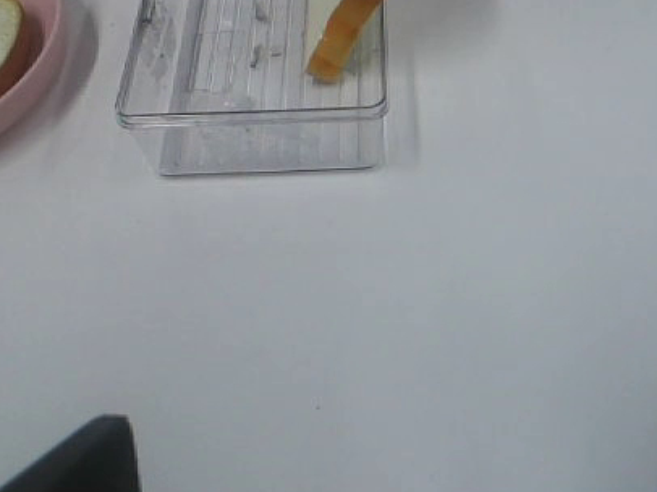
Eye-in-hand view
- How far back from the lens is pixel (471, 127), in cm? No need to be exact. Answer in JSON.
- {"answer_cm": 44}
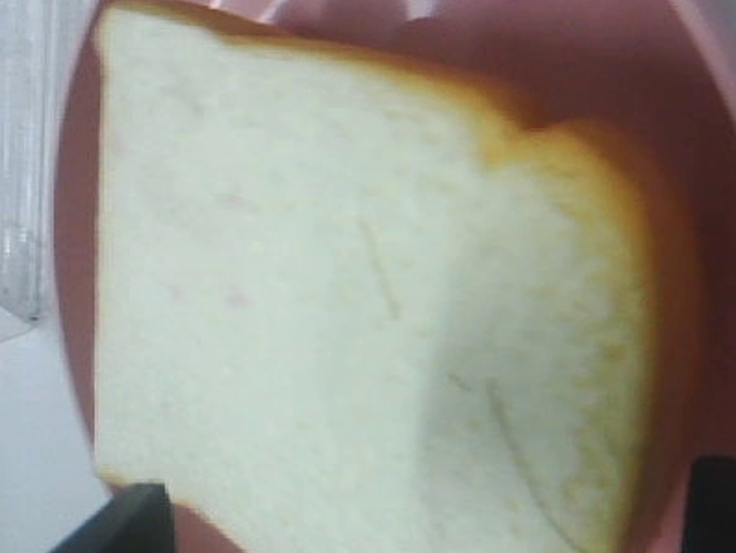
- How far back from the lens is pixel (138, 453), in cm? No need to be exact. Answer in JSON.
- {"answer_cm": 21}
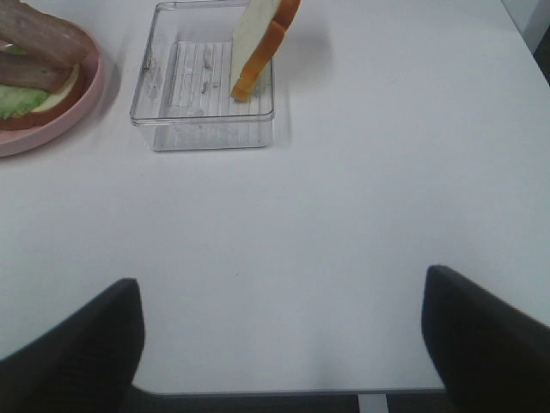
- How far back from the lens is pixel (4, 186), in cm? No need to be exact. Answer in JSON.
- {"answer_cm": 41}
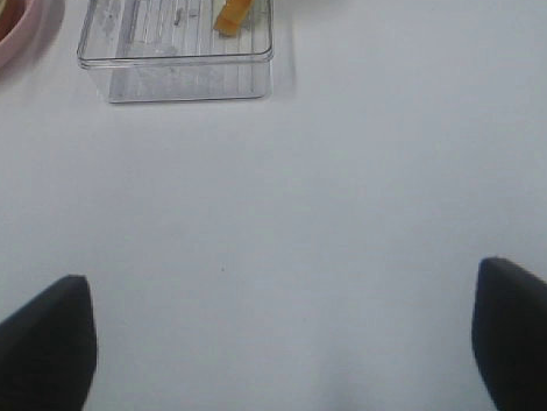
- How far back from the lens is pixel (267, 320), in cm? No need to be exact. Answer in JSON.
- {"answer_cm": 34}
